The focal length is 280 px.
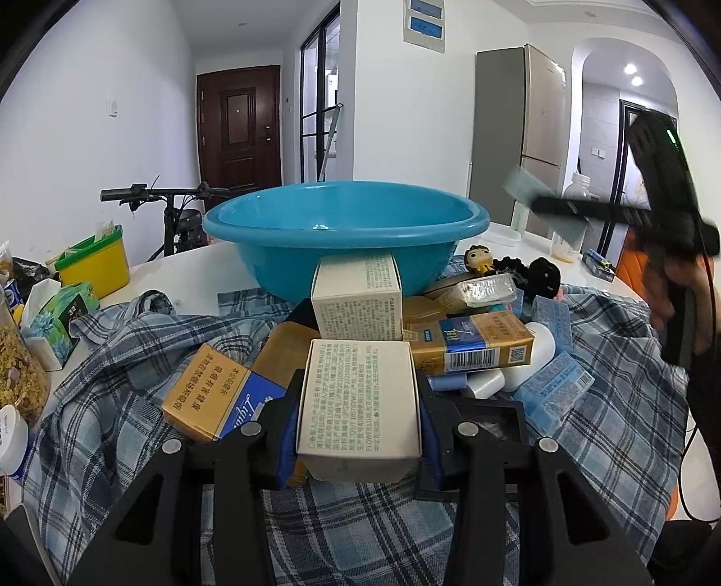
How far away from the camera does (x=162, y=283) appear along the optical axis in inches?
13.57

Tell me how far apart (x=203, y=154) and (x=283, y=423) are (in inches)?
167.24

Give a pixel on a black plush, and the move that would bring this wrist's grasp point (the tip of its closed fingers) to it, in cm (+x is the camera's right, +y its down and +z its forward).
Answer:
[541,273], offset (22.4, -7.3, 15.7)

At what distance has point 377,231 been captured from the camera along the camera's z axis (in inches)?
7.53

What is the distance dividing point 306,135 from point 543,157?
2.291 meters

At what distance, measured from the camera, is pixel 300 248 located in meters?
0.188

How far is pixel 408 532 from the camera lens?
0.361 ft

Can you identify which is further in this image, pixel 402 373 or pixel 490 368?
pixel 490 368

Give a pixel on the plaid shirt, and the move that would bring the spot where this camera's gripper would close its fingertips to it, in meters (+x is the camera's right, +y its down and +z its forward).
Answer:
(135, 361), offset (-0.168, 0.008, 0.023)

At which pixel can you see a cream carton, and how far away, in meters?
[361,406], 0.094 meters

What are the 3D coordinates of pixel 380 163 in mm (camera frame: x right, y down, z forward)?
(123, -861, 1539)

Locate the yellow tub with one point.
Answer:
(95, 266)

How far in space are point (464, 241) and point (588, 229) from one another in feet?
1.109

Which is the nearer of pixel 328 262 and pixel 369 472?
pixel 369 472

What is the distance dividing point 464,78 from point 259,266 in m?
2.070

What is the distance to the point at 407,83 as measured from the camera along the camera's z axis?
128.6 cm

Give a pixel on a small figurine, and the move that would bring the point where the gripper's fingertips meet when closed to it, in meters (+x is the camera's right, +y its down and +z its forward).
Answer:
[479, 259], offset (0.104, -0.074, 0.094)

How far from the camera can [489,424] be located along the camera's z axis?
158 millimetres

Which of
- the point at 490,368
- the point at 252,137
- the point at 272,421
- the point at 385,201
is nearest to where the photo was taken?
the point at 272,421

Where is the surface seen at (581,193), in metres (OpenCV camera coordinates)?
(0.434, -0.218, 0.381)

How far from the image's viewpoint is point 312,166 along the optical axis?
263.7 centimetres

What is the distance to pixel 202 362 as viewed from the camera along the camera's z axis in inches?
5.46
